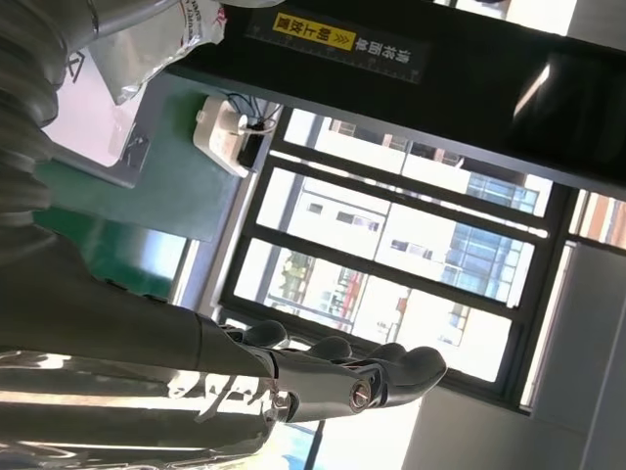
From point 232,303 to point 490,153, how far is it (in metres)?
2.886

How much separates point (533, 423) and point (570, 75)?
288.4 centimetres

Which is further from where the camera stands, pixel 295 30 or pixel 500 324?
pixel 500 324

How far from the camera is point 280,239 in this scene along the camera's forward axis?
342.3 centimetres

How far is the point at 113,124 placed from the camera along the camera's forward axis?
48.8 cm

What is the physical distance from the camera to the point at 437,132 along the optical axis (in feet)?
1.571

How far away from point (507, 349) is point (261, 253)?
196.7 centimetres

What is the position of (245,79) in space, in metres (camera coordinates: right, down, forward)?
(-0.081, -0.186, 0.510)

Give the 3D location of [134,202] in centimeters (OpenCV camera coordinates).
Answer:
(-26.6, -4.9, 64.1)

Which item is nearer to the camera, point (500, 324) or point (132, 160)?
point (132, 160)

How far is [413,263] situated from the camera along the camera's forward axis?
3184 millimetres

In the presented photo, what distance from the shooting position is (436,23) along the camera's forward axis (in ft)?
1.604

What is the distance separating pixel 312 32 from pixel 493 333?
9.514 feet

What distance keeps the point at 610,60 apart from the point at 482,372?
283.2cm

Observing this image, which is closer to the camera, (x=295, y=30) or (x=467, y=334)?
(x=295, y=30)

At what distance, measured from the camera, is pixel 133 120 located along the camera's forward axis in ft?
1.700

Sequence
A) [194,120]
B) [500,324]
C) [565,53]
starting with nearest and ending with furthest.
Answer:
1. [565,53]
2. [194,120]
3. [500,324]

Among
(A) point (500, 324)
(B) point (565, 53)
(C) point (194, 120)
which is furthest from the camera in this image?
(A) point (500, 324)

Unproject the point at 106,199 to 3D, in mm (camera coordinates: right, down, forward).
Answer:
(-276, -48, 575)

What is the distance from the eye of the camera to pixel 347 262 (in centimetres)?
327.3

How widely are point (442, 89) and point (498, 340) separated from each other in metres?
2.847

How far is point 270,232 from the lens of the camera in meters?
3.457

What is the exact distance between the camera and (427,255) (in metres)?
3.176
